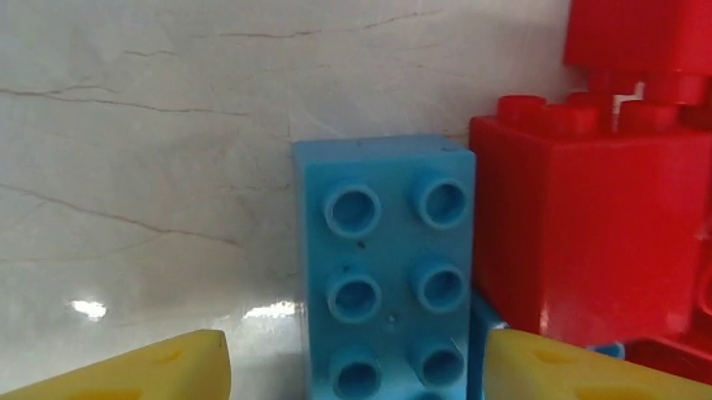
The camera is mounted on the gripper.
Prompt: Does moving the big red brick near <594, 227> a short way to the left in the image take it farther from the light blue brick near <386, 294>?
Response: no

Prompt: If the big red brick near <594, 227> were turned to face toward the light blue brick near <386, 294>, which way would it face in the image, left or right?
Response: left

